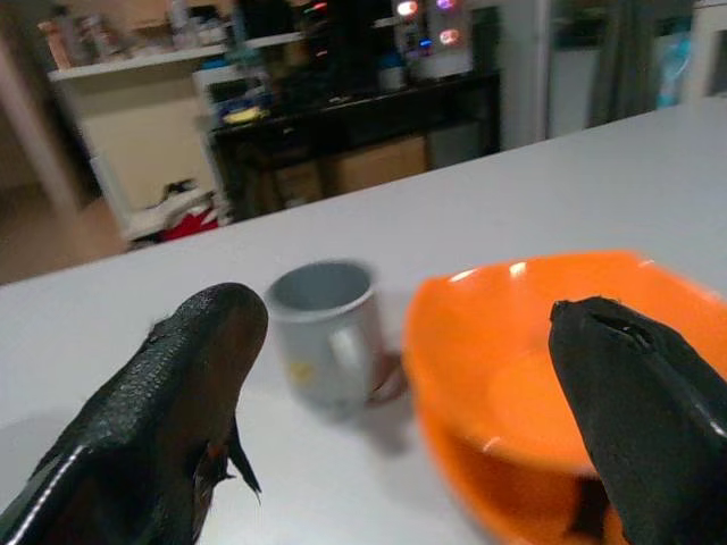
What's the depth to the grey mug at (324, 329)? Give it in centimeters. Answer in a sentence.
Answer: The grey mug at (324, 329) has a depth from the camera of 28.2 centimeters.
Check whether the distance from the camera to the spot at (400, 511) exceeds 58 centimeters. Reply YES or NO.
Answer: NO
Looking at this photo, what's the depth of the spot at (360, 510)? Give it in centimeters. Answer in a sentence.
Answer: The range from the camera to the spot at (360, 510) is 24.5 centimeters.
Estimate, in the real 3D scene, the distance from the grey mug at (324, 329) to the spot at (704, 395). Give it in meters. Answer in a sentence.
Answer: The segment joining the grey mug at (324, 329) and the spot at (704, 395) has a length of 0.230 meters.
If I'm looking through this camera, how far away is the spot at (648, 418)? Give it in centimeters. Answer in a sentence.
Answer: The camera sees the spot at (648, 418) at a depth of 6.9 centimeters.
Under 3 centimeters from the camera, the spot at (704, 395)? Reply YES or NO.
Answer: NO
